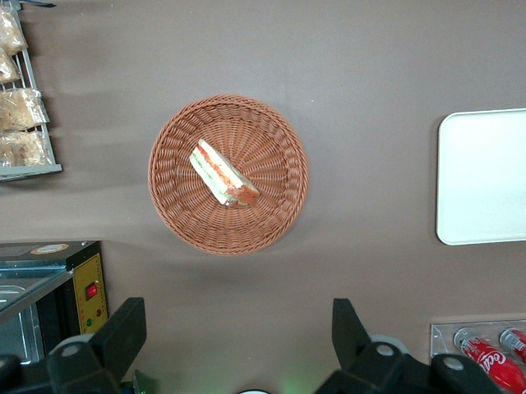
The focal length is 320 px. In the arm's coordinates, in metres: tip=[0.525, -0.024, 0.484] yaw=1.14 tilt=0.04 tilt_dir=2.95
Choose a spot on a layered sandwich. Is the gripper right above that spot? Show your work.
Layered sandwich: at (231, 188)
Spot straight below the gripper: (259, 196)
Gap right in the image ≈ -0.043 m
Gap up in the image ≈ 0.027 m
Image right, in the arm's axes = (cos(yaw), sin(yaw)) = (cos(1.14), sin(1.14)) = (0.418, 0.909)
Image up, in the arm's axes = (-sin(yaw), cos(yaw)) = (-0.909, 0.418)
Move = gap right × image right + gap up × image up = -0.043 × (0.418, 0.909) + 0.027 × (-0.909, 0.418) = (-0.043, -0.028) m
Goal = tip + move = (0.525, -0.024) + (-0.043, -0.028) = (0.482, -0.052) m
Length of the move = √((-0.043)² + (-0.028)²) = 0.051 m
Lined up (within 0.02 m)? 0.051 ≥ 0.02, so no
